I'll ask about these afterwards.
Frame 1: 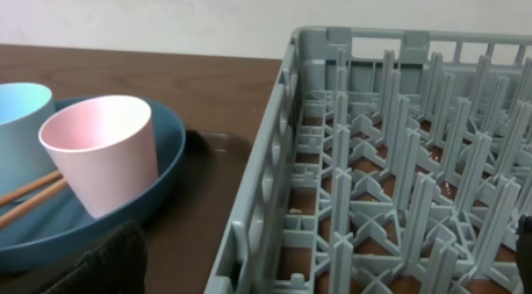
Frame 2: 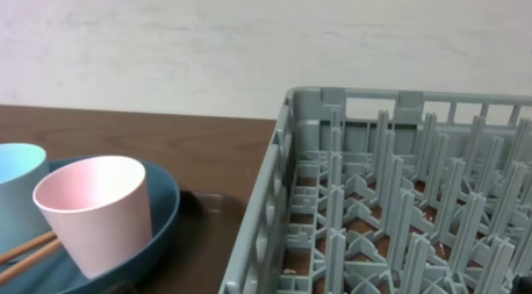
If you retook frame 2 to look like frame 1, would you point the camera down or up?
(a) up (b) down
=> b
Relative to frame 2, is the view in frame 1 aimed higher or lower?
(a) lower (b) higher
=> a
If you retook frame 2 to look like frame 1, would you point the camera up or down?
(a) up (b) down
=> b
